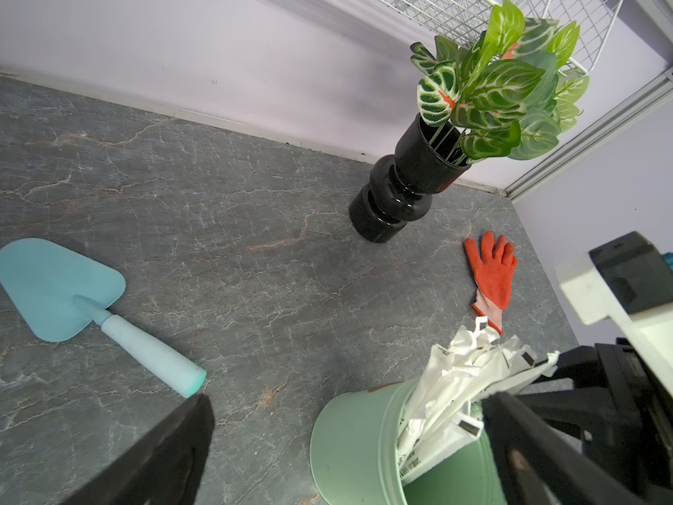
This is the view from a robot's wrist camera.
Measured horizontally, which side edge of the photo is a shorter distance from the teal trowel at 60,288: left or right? Left
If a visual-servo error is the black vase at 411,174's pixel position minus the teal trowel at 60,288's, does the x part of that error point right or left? Right
